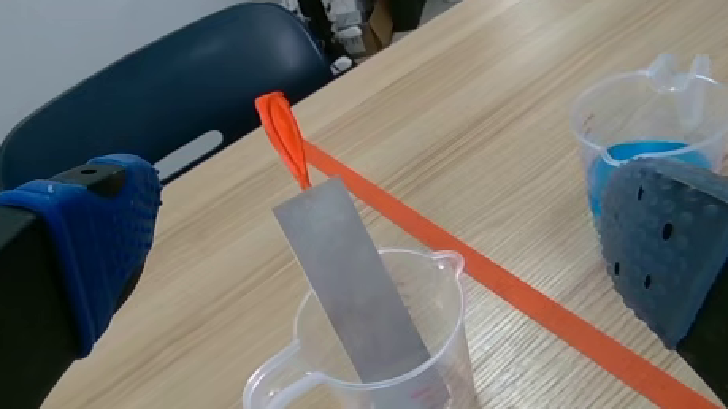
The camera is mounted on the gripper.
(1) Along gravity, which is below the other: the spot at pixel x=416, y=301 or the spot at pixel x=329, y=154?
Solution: spot at pixel x=329, y=154
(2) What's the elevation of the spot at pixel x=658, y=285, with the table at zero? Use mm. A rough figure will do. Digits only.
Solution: 249
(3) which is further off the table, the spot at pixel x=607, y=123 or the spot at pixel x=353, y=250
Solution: spot at pixel x=353, y=250
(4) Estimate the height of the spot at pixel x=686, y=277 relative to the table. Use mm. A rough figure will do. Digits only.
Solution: 255
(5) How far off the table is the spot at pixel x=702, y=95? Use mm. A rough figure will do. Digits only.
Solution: 73
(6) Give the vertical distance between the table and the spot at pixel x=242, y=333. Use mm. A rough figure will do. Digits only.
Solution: 0
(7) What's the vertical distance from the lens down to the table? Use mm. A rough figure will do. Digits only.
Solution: 336
